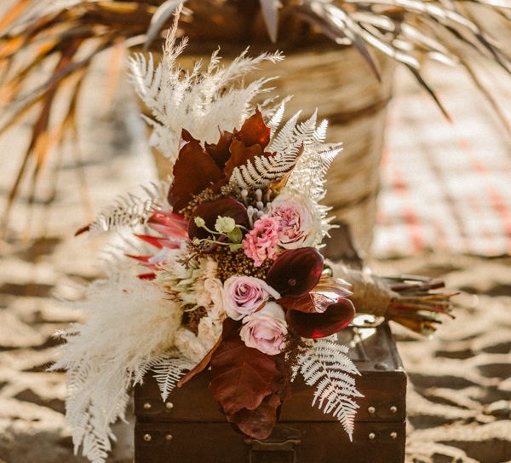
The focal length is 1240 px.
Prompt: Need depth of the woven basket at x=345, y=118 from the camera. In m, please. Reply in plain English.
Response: Relative to the camera, the woven basket at x=345, y=118 sits at a depth of 1.68m.

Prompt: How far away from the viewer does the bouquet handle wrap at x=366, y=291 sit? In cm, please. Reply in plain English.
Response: The distance between the lens and the bouquet handle wrap at x=366, y=291 is 137cm.

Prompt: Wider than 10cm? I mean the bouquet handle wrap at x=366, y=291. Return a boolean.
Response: false

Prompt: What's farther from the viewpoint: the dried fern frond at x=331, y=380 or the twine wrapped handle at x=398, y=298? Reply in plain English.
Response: Between the dried fern frond at x=331, y=380 and the twine wrapped handle at x=398, y=298, the one lying at greater depth is the twine wrapped handle.

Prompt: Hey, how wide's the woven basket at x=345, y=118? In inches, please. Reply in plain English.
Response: The breadth of the woven basket at x=345, y=118 is about 13in.

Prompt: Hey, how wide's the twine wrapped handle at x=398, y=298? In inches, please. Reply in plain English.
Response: The real width of the twine wrapped handle at x=398, y=298 is roughly 2in.

